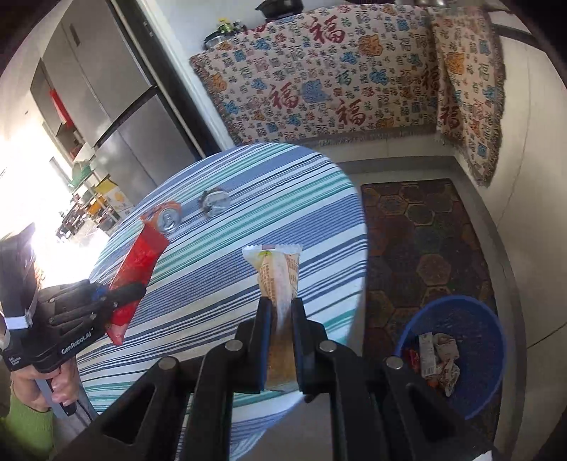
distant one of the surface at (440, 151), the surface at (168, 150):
surface at (168, 150)
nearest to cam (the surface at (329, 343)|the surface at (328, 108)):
surface at (329, 343)
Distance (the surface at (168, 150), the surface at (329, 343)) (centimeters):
117.0
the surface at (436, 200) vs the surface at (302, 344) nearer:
surface at (302, 344)
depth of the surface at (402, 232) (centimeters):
70.6
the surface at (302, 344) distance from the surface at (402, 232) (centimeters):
77.2
